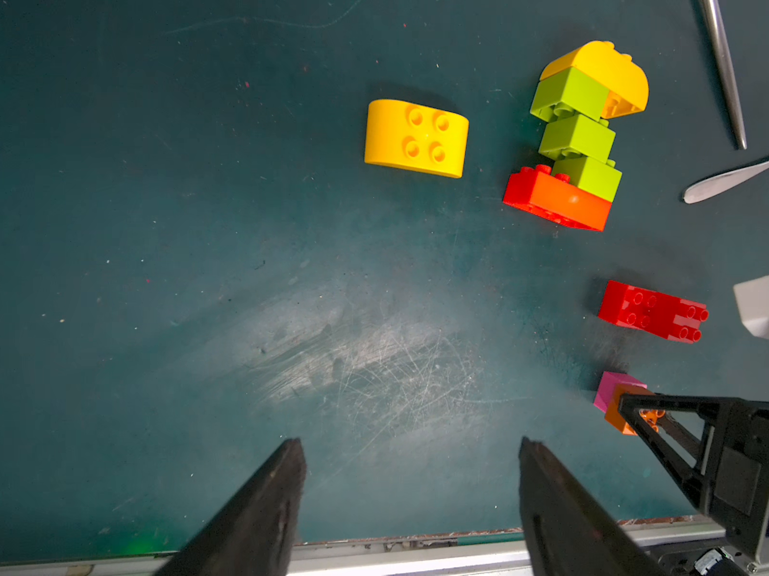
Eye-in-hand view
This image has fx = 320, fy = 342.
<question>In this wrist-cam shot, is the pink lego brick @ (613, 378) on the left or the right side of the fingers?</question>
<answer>right</answer>
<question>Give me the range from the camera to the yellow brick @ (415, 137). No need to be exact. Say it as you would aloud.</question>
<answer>eighteen centimetres</answer>
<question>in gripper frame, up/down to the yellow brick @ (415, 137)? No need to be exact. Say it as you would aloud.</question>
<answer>up seven centimetres</answer>
